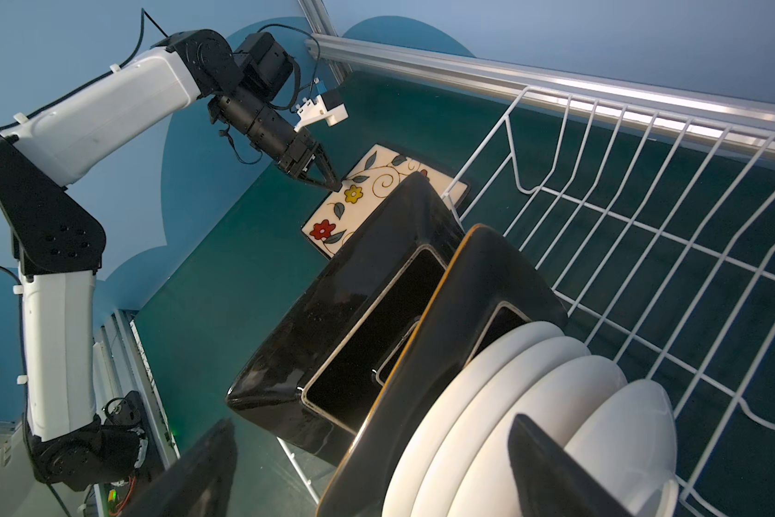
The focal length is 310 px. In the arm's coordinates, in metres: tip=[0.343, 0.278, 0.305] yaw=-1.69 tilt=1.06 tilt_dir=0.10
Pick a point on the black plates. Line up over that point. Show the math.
Black plates: pixel (351, 298)
Where the gripper would land: (431, 452)
Gap right in the picture ≈ -0.045 m
Gap up in the picture ≈ 0.089 m
Picture right, in the arm's axes = (cos(yaw), sin(yaw)) = (cos(-1.69), sin(-1.69)) = (-0.119, -0.993)
Picture up, in the arm's axes = (-sin(yaw), cos(yaw)) = (0.993, -0.119)
Move = gap right · picture right + gap up · picture up = -0.045 · (-0.119, -0.993) + 0.089 · (0.993, -0.119) = (0.094, 0.034) m
Target = tip + move = (0.343, 0.278) + (0.094, 0.034) = (0.437, 0.312) m
Length of the move = √(0.094² + 0.034²) = 0.100 m
Lined up before the move (within 0.02 m)? 0.100 ≥ 0.02, so no
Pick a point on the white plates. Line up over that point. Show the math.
White plates: pixel (471, 433)
Where the gripper would land: (431, 452)
Gap right in the picture ≈ 0.024 m
Gap up in the picture ≈ 0.008 m
Picture right, in the arm's axes = (cos(yaw), sin(yaw)) = (cos(-1.69), sin(-1.69)) = (-0.119, -0.993)
Picture up, in the arm's axes = (-sin(yaw), cos(yaw)) = (0.993, -0.119)
Move = gap right · picture right + gap up · picture up = 0.024 · (-0.119, -0.993) + 0.008 · (0.993, -0.119) = (0.005, -0.025) m
Target = tip + move = (0.343, 0.278) + (0.005, -0.025) = (0.348, 0.253) m
Length of the move = √(0.005² + (-0.025)²) = 0.025 m
Lined up before the move (within 0.02 m)? 0.025 ≥ 0.02, so no
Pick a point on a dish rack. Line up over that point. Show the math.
Dish rack: pixel (630, 206)
Where the gripper would land: (431, 452)
Gap right in the picture ≈ 0.222 m
Gap up in the picture ≈ 0.232 m
Picture right, in the arm's axes = (cos(yaw), sin(yaw)) = (cos(-1.69), sin(-1.69)) = (-0.119, -0.993)
Picture up, in the arm's axes = (-sin(yaw), cos(yaw)) = (0.993, -0.119)
Move = gap right · picture right + gap up · picture up = 0.222 · (-0.119, -0.993) + 0.232 · (0.993, -0.119) = (0.204, -0.248) m
Target = tip + move = (0.343, 0.278) + (0.204, -0.248) = (0.547, 0.030) m
Length of the move = √(0.204² + (-0.248)²) = 0.321 m
Lined up before the move (within 0.02 m)? 0.321 ≥ 0.02, so no
